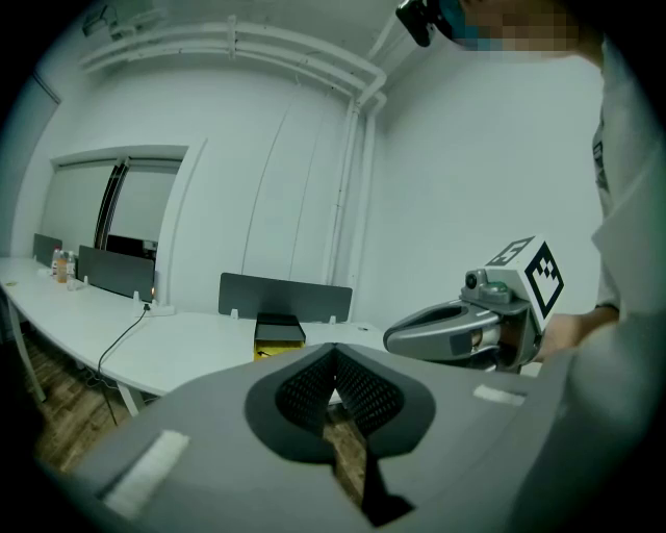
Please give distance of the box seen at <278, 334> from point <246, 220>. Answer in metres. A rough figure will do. Roughly 0.72 metres.
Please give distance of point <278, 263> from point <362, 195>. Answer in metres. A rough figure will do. Roughly 0.81 metres.
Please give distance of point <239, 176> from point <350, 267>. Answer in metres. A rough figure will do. Roughly 0.98 metres.
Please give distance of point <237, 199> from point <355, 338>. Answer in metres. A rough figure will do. Roughly 1.11 metres.
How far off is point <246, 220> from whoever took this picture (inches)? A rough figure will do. Roughly 35 inches.
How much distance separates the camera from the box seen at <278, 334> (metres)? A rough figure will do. Roughly 0.60 metres.
